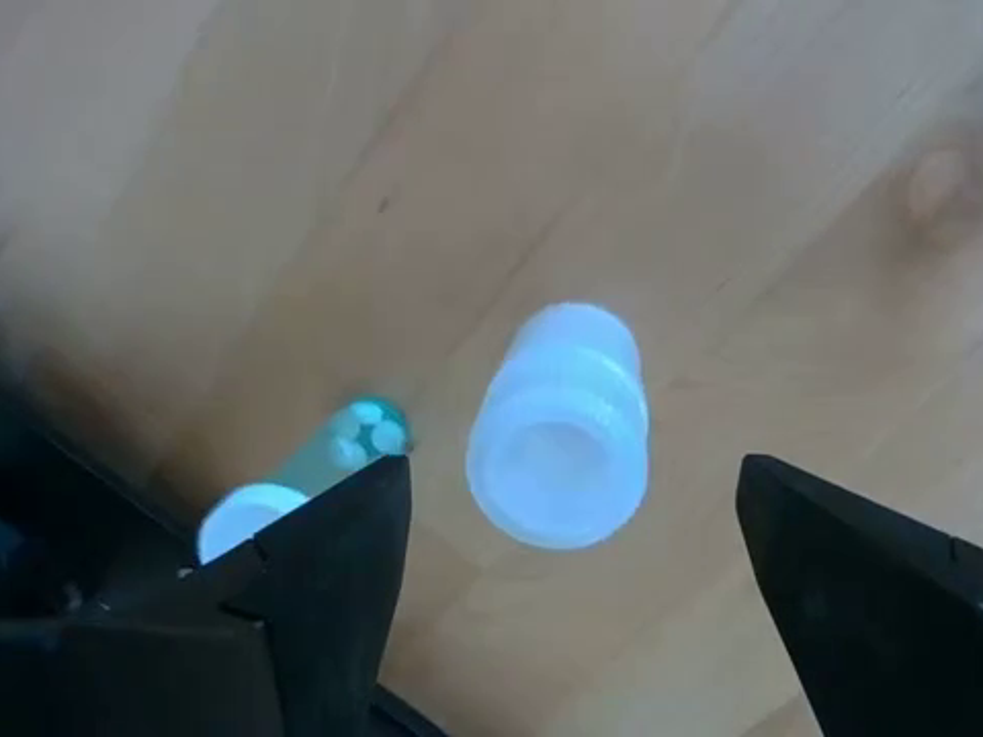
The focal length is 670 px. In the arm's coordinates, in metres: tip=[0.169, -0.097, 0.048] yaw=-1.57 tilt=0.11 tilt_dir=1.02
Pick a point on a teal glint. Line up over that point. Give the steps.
Teal glint: pixel (361, 432)
Going straight down, the gripper lands at: (571, 480)
Error right in the picture ~ -0.055 m
Error up in the picture ~ -0.014 m, after correcting for the viewing angle (in raw pixels, the point is above the landing spot)
Picture right, in the arm's axes = (cos(yaw), sin(yaw)) = (cos(-1.57), sin(-1.57)) = (0.001, -1.000)
Picture up, in the arm's axes = (-sin(yaw), cos(yaw)) = (1.000, 0.001)
Move = error right * picture right + error up * picture up = -0.055 * (0.001, -1.000) + (-0.014) * (1.000, 0.001) = (-0.014, 0.055) m
Goal = tip + move = (0.169, -0.097) + (-0.014, 0.055) = (0.155, -0.042) m
Length of the move = sqrt((-0.014)**2 + 0.055**2) = 0.057 m
Lined up before moving (within 0.02 m)? 0.057 >= 0.02, so no
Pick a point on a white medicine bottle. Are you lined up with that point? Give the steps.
White medicine bottle: pixel (553, 428)
Going straight down, the gripper lands at: (571, 480)
Error right in the picture ~ -0.003 m
Error up in the picture ~ 0.009 m
Picture right, in the arm's axes = (cos(yaw), sin(yaw)) = (cos(-1.57), sin(-1.57)) = (0.001, -1.000)
Picture up, in the arm's axes = (-sin(yaw), cos(yaw)) = (1.000, 0.001)
Move = error right * picture right + error up * picture up = -0.003 * (0.001, -1.000) + 0.009 * (1.000, 0.001) = (0.009, 0.003) m
Goal = tip + move = (0.169, -0.097) + (0.009, 0.003) = (0.178, -0.094) m
Length of the move = sqrt(0.009**2 + 0.003**2) = 0.009 m
Lined up (within 0.02 m)? 0.009 < 0.02, so yes
